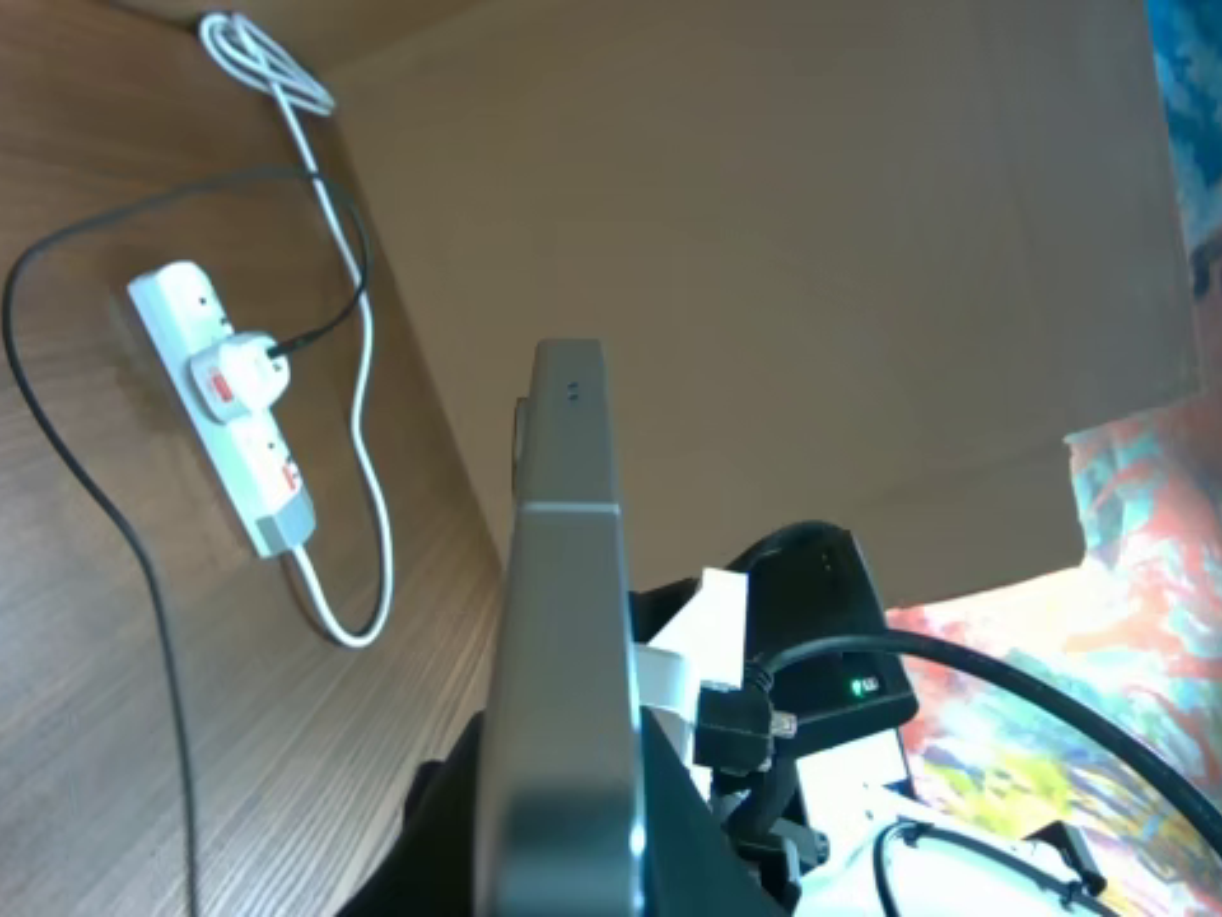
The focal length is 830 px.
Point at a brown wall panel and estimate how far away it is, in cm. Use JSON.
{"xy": [765, 230], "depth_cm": 85.4}
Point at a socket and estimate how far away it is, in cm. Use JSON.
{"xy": [243, 429], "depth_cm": 55.1}
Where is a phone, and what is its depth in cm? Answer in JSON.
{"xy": [563, 587], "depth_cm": 7.9}
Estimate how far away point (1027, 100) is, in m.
0.77
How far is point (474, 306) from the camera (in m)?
0.94
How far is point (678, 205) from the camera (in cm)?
86.4
